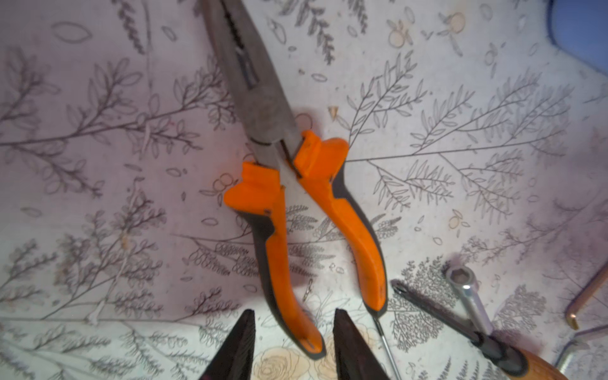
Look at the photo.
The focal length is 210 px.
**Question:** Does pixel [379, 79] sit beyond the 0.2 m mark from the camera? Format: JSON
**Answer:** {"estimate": false}

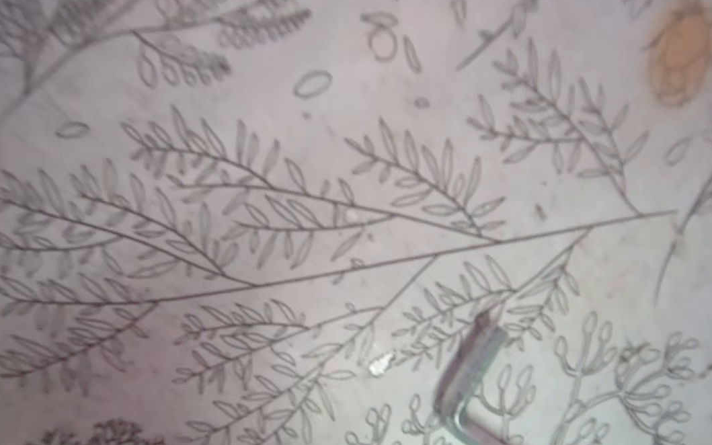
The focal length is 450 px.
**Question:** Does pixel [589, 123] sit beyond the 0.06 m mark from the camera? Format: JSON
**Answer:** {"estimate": true}

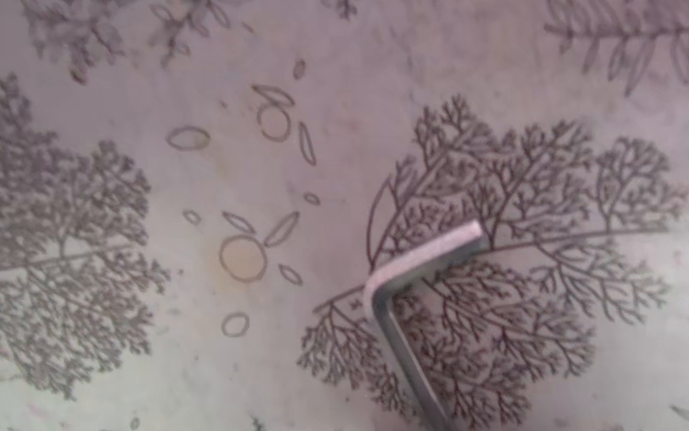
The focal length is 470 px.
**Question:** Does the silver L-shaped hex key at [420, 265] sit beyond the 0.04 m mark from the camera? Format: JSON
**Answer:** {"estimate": true}

